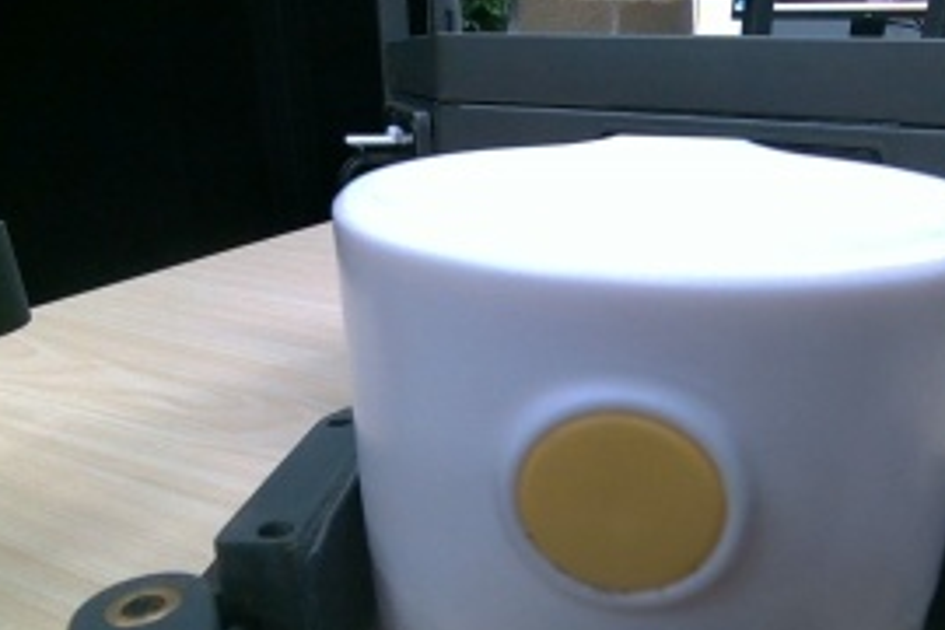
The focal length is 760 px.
Query: In a vertically flipped version of this photo, is the lid on the right or left?
Result: right
Query: To move the round yellow button near 621,505 to the centre of the picture, should it be slid left or right?
Result: left
Query: To keep a napkin apart from the round yellow button near 621,505, which side of the photo, right or left, should it be placed on?
Result: left
Query: If the robot shifts sideways to the camera's left, does it go away from or toward the lid?
Result: away from
